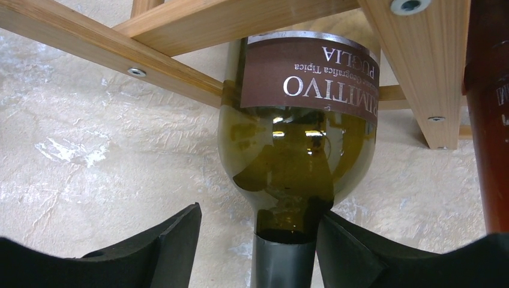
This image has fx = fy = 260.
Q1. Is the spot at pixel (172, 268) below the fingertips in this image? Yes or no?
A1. Yes.

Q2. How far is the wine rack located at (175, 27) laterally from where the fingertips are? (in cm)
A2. 2.7 cm to the left to line up with the wine rack located at (175, 27).

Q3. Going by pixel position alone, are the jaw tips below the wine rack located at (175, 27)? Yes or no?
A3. Yes.

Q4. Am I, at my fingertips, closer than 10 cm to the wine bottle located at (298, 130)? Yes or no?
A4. Yes.

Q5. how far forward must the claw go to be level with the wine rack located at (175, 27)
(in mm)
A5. I'd say 11 mm.

